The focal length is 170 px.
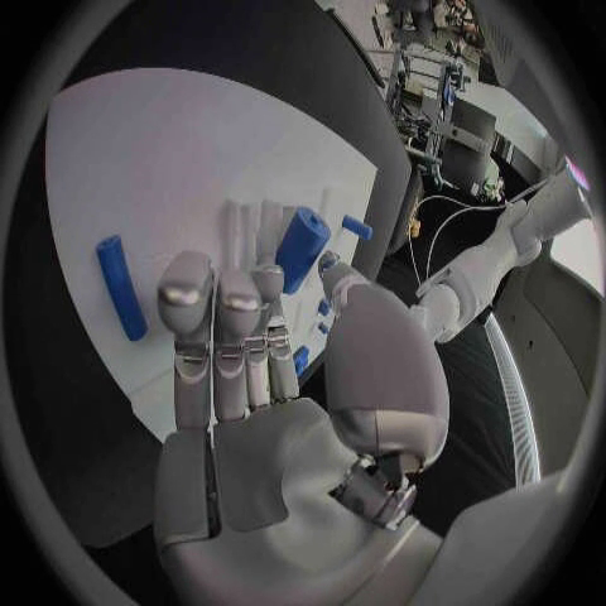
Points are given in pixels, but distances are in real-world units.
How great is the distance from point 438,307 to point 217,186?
0.36m

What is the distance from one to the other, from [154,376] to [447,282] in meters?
0.47

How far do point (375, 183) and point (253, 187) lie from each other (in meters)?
0.27

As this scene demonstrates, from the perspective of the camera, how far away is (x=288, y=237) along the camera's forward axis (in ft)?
0.45

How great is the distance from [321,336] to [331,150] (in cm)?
31.5

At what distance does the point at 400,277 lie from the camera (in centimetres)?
201.5

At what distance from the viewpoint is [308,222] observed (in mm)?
129

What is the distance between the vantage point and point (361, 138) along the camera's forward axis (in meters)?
0.18

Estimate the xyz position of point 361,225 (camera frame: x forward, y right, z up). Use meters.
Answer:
(0.203, 0.083, 0.080)

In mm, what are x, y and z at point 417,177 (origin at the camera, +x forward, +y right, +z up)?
(1020, 952, 802)

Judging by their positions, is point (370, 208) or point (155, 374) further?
point (370, 208)

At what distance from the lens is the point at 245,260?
0.450 ft

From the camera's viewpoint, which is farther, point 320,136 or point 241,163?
point 320,136

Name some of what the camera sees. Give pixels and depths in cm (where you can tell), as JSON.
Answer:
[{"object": "blue cylinder", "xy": [301, 248], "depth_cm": 13.5}, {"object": "loose blue peg", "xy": [121, 288]}]

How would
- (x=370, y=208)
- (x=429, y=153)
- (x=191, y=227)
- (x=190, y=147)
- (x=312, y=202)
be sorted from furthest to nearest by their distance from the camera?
(x=429, y=153) → (x=370, y=208) → (x=312, y=202) → (x=191, y=227) → (x=190, y=147)

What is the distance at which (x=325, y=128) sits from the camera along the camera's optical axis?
132 millimetres

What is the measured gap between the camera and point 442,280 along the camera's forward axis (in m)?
0.28

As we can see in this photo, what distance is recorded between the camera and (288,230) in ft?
0.45
